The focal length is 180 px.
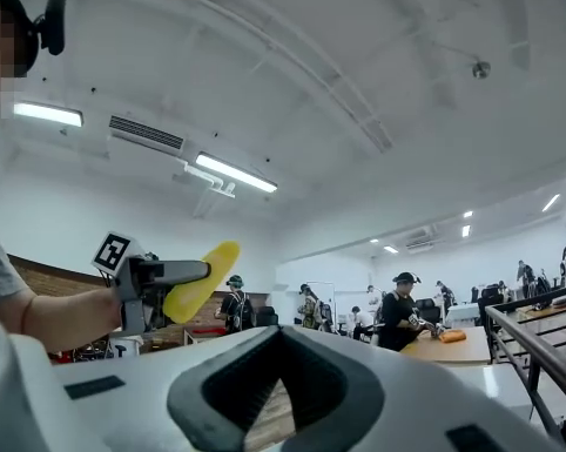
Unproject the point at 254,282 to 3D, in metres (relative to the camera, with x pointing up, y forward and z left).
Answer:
(-1.141, 3.473, 0.586)

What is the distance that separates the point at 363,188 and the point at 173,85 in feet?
9.515

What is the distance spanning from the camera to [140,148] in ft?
5.279

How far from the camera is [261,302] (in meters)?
3.481

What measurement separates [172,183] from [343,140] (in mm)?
2973

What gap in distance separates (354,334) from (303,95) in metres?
4.518

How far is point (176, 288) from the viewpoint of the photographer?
8.69 inches

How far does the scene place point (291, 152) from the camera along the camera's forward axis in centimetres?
260.8

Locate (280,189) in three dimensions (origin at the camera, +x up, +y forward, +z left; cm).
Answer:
(62.3, 301.4, 5.0)

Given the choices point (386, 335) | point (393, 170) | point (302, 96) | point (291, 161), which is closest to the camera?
point (386, 335)

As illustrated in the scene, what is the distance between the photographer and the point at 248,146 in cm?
246.1

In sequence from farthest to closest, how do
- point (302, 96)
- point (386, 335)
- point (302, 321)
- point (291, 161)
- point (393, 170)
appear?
point (302, 321) > point (291, 161) > point (393, 170) > point (302, 96) > point (386, 335)

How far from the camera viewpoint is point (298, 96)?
6.004ft

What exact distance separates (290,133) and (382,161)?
1445 millimetres

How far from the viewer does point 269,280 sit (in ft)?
12.091

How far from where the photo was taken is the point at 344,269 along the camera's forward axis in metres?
5.301

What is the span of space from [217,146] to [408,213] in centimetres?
272.6

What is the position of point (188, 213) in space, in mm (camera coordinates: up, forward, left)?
(251, 3050, 1732)

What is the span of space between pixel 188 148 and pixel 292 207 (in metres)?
2.307

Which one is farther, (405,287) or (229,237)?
(229,237)

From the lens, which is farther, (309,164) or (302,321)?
(302,321)

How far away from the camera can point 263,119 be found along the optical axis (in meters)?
2.094

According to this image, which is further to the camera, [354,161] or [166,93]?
[354,161]
